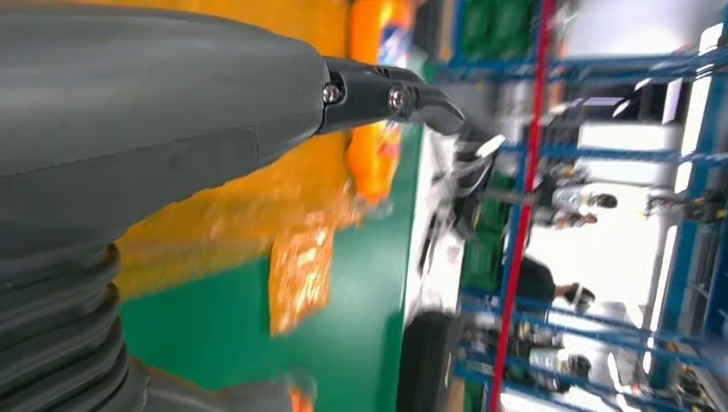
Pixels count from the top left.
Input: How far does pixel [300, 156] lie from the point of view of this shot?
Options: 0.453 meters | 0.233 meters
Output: 0.453 meters
